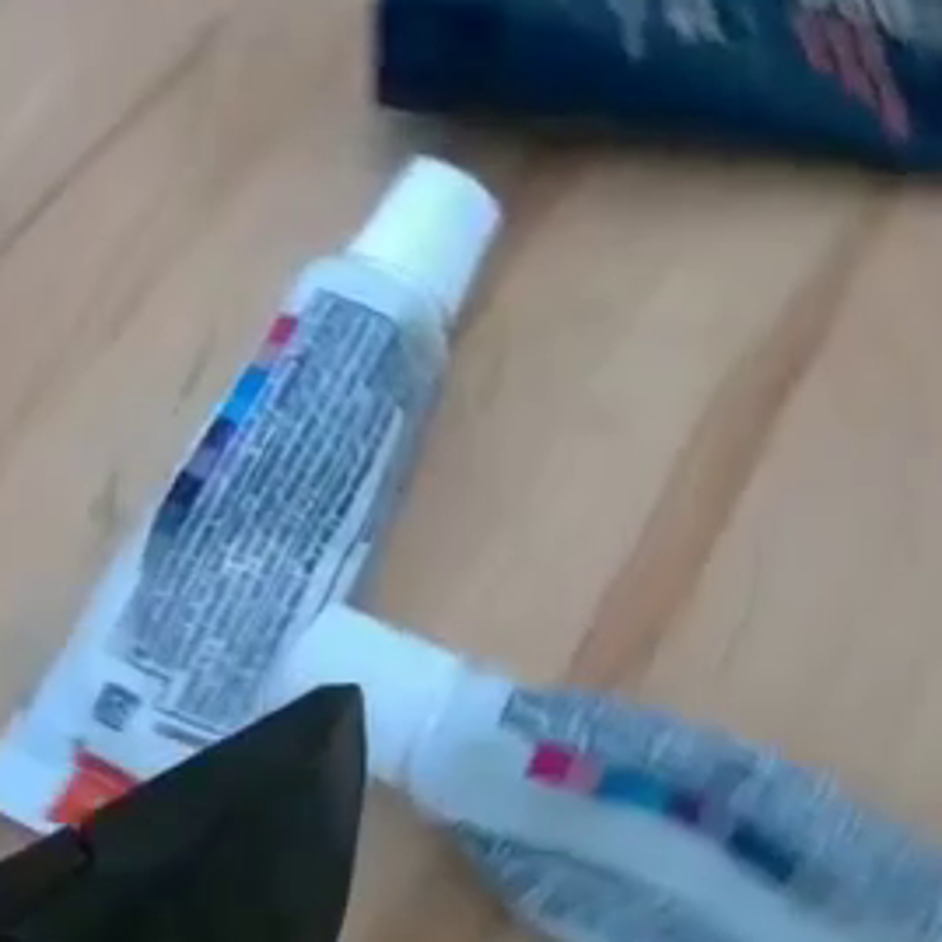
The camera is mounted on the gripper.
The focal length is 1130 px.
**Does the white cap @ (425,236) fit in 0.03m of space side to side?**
Yes

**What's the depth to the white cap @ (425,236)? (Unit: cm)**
I'd say 16cm.

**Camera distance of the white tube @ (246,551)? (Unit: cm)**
Roughly 14cm.

